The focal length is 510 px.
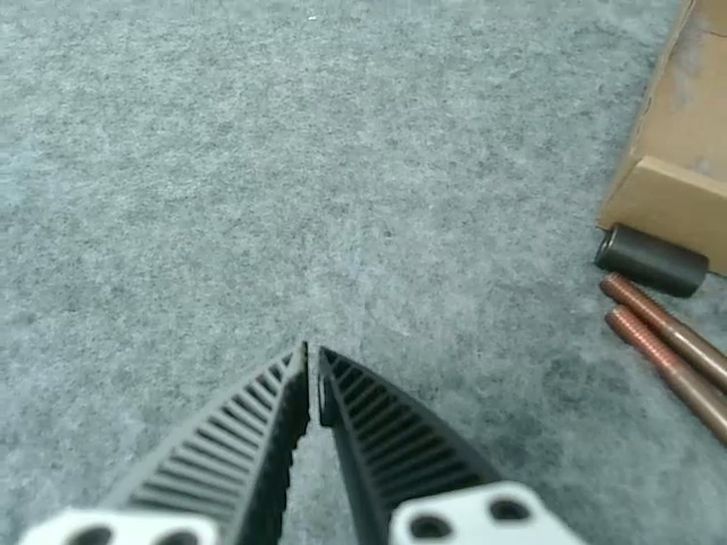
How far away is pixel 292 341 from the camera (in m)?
0.196

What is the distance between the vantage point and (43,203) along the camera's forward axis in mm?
244

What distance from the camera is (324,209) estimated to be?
0.227m

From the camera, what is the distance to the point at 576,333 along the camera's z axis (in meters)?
0.187

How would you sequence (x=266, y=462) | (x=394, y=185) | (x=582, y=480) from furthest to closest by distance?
(x=394, y=185) > (x=582, y=480) > (x=266, y=462)

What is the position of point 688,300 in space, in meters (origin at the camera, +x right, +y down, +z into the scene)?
(0.119, 0.008, 0.188)

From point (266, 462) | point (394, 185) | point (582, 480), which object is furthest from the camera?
point (394, 185)

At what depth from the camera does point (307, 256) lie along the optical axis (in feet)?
0.703

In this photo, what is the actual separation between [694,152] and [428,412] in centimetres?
19.7

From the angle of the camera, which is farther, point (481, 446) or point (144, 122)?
point (144, 122)

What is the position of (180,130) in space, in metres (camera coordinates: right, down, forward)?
(-0.093, -0.075, 0.262)

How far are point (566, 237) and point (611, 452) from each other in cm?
8.3

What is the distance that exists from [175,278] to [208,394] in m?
0.054

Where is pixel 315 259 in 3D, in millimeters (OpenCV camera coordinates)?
(-20, -8, 213)

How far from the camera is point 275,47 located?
11.34 inches

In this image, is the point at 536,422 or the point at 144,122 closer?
the point at 536,422

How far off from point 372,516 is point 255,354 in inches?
4.61

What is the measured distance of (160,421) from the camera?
7.28 inches

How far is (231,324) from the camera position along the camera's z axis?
0.200 meters

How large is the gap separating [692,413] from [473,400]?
71 millimetres

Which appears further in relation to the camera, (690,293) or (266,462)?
(690,293)

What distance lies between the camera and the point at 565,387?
0.585ft

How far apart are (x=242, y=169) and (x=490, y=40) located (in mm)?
151
